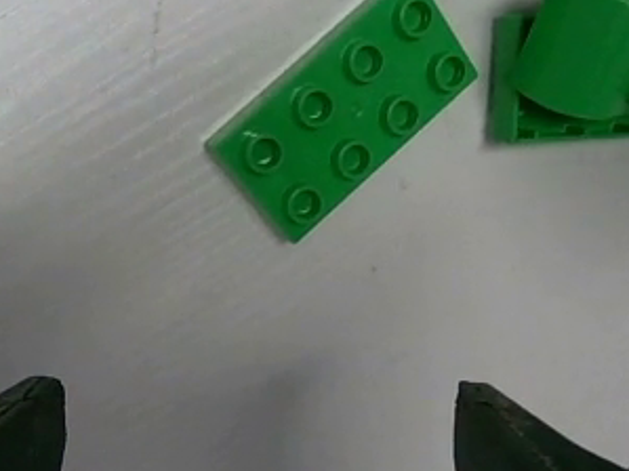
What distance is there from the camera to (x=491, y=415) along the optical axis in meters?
0.123

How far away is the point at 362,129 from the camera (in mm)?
202

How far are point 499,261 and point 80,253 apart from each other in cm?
11.6

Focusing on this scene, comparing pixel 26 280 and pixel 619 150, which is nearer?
pixel 26 280

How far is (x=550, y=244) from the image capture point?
242 millimetres

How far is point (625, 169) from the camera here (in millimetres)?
246

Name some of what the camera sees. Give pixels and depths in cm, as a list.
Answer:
- flat green plate (346, 106): 19.9 cm

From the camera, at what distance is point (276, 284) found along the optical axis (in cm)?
21.1

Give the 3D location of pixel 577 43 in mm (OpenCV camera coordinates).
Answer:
(59, -43, 191)

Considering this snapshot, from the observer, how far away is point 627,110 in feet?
0.668

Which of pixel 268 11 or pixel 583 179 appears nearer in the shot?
pixel 268 11

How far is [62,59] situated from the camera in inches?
7.10

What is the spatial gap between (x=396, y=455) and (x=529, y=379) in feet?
0.156

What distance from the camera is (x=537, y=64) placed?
0.657ft

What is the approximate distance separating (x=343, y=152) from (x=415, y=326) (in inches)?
2.35

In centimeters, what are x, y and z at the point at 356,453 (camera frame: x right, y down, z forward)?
(1.2, 6.2, 23.2)

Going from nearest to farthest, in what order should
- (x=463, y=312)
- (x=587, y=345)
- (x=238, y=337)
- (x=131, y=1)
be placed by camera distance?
(x=131, y=1)
(x=238, y=337)
(x=463, y=312)
(x=587, y=345)

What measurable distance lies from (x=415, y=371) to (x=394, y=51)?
8.9 cm
